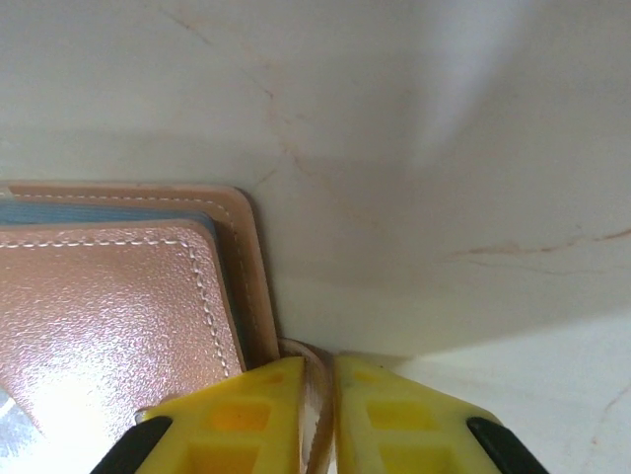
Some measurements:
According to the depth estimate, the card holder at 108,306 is 3.1 in from the camera.
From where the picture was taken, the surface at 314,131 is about 2.6 in away.
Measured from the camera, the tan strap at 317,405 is 3.6 in away.
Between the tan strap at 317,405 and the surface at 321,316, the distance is 0.9 in.
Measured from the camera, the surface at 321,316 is 3.4 in away.
